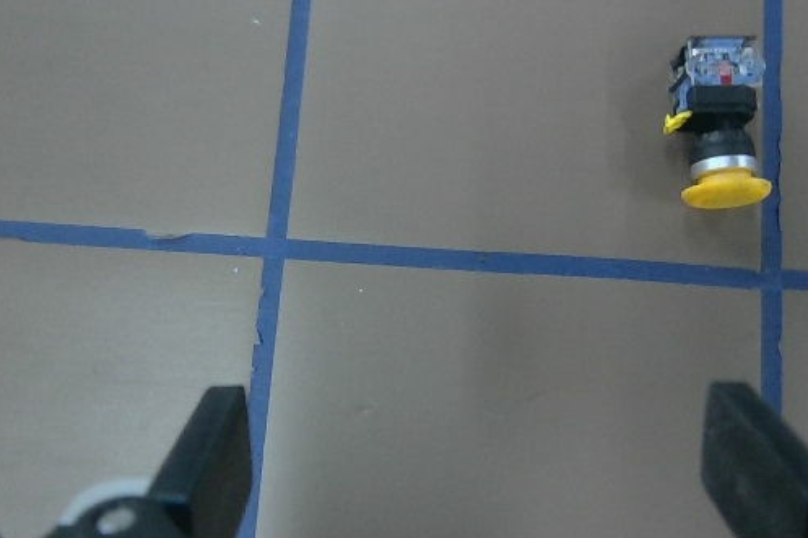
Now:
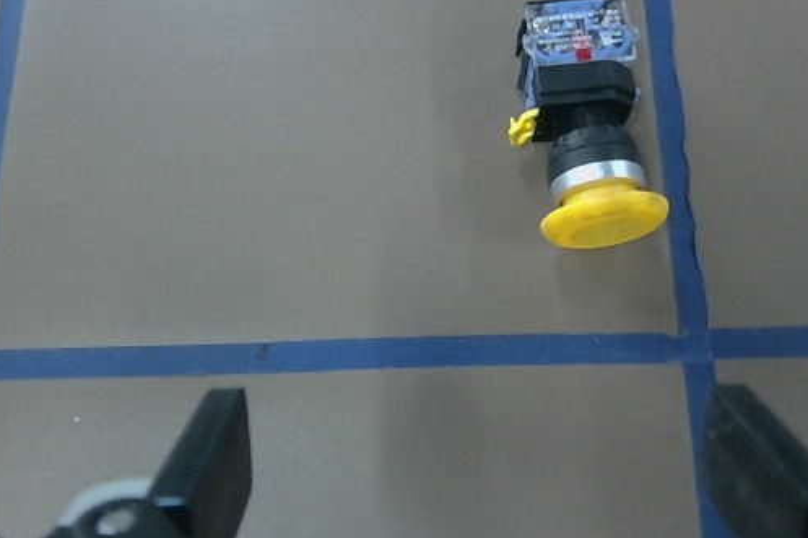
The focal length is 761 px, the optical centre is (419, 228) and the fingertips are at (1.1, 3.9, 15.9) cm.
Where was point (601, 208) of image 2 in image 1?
[730, 187]
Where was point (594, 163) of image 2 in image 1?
[726, 155]
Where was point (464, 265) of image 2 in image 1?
[621, 211]
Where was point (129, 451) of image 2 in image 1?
[396, 314]
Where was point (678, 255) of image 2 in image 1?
[766, 218]
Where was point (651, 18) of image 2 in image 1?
[767, 48]
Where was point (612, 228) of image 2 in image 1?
[731, 199]
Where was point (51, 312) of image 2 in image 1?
[340, 218]
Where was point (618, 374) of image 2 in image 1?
[717, 293]
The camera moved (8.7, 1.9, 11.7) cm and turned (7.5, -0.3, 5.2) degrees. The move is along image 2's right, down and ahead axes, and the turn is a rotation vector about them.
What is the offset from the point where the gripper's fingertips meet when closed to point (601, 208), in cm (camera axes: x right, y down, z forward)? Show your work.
In image 1: (730, 187)
Lens distortion: small
With the camera's turn undone = (730, 187) rotated by (-7.5, 0.3, -5.2) degrees = (734, 258)
Parallax in x = 734 - 601 = 133 px
Pixels from centre = 734 - 419 = 315 px
Depth = (focal length * move right - pixels from centre * move ahead) / parallax = (761 * 8.7 - 315 * 11.7) / 133 = (6620.7 - 3685.5) / 133 = 2935.2 / 133 = 22.1 cm
Right of the camera = (x - centre x) * depth / focal length = (601 - 419) * 22.1 / 761 = 5.3 cm
Down from the camera = (y - centre y) * depth / focal length = (208 - 228) * 22.1 / 761 = -0.6 cm
Offset = (right, down, depth) - fingertips = (5.3, -0.6, 22.1) - (1.1, 3.9, 15.9) = (4.2, -4.5, 6.2) cm
Is that point where the fingertips would close? no
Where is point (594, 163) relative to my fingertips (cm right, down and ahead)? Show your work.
In image 1: (726, 155)
Lens distortion: small
With the camera's turn undone = (726, 155) rotated by (-7.5, 0.3, -5.2) degrees = (725, 227)
Parallax in x = 725 - 594 = 131 px
Pixels from centre = 725 - 419 = 306 px
Depth = (focal length * move right - pixels from centre * move ahead) / parallax = (761 * 8.7 - 306 * 11.7) / 131 = (6620.7 - 3580.2) / 131 = 3040.5 / 131 = 23.2 cm
Right of the camera = (x - centre x) * depth / focal length = (594 - 419) * 23.2 / 761 = 5.3 cm
Down from the camera = (y - centre y) * depth / focal length = (163 - 228) * 23.2 / 761 = -2.0 cm
Offset = (right, down, depth) - fingertips = (5.3, -2.0, 23.2) - (1.1, 3.9, 15.9) = (4.2, -5.9, 7.3) cm
Is that point where the fingertips would close? no
